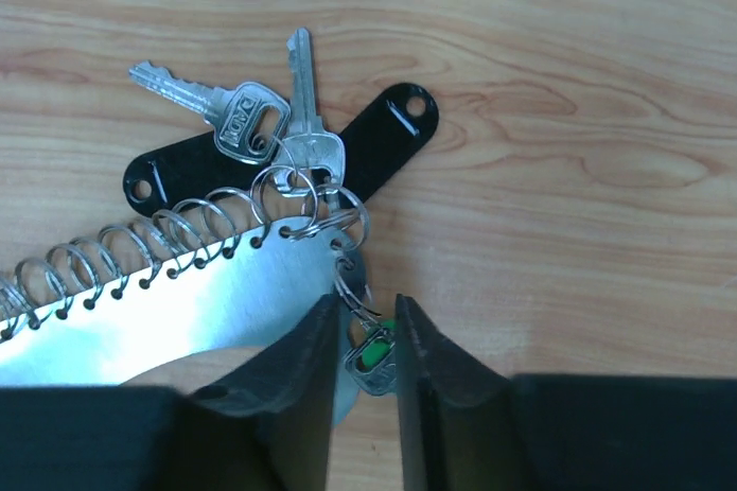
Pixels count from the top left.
How far is the black tag at 383,123 from where the picture was taken?
1) 0.295 m
2) 0.148 m
2)
Which way to the black tag at 383,123 from the tool tip, left or right?
1) left
2) right
2)
How much do the fingers need to go left or right to get in line with the green-headed key at 375,346?
0.009 m right.
